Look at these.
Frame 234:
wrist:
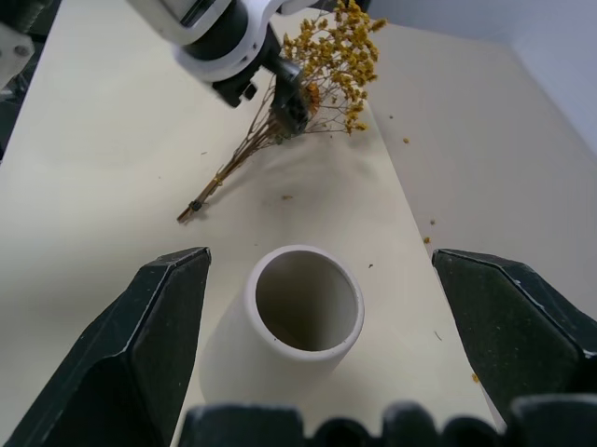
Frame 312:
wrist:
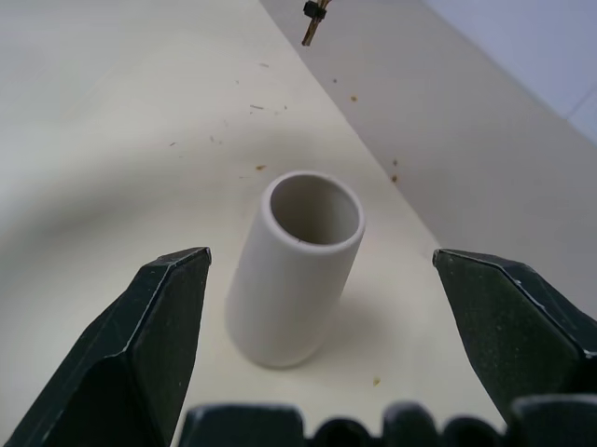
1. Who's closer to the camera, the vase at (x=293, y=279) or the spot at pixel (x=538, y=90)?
the vase at (x=293, y=279)
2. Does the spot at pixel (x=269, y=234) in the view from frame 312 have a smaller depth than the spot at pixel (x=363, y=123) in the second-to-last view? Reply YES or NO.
YES
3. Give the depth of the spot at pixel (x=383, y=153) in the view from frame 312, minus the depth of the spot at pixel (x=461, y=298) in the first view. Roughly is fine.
36 cm
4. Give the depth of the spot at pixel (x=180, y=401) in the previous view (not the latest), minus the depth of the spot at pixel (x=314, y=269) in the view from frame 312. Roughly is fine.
-11 cm
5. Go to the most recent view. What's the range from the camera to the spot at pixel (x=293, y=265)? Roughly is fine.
~18 cm
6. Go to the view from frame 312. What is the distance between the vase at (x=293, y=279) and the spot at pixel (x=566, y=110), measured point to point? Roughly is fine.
~63 cm
